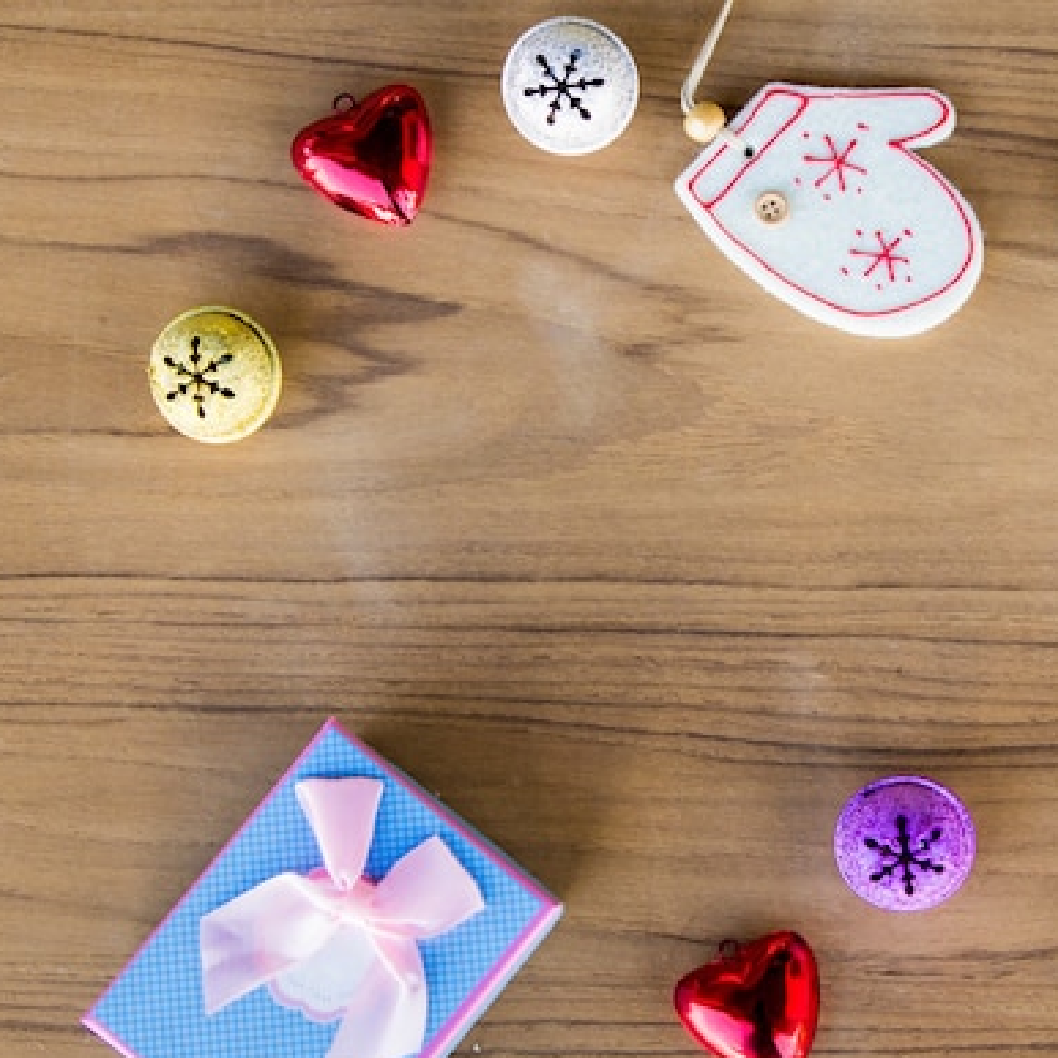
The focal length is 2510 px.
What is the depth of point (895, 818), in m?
0.708
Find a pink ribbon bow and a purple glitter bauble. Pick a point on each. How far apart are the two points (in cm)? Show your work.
Pink ribbon bow: pixel (343, 930), depth ≈ 71.0 cm
Purple glitter bauble: pixel (903, 843), depth ≈ 70.7 cm
Difference across the image ≈ 16.1 cm
Depth difference = 71.0 − 70.7 = 0.3 cm
Distance = √(difference across the image² + depth difference²) = √(16.1² + 0.3²) = 16.1 cm
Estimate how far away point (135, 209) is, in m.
0.739
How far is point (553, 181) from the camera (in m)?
0.736
